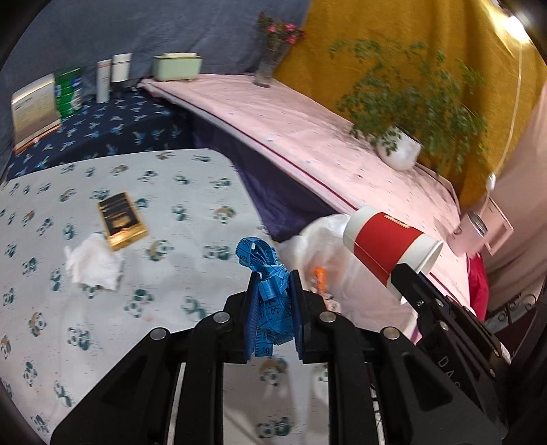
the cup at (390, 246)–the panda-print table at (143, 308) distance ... 25 cm.
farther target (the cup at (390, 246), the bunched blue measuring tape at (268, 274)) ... The cup.
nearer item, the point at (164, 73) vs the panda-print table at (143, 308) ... The panda-print table at (143, 308).
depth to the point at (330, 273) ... 45 cm.
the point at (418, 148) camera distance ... 58 cm.
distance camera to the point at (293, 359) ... 20 cm.
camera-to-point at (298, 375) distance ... 19 cm.
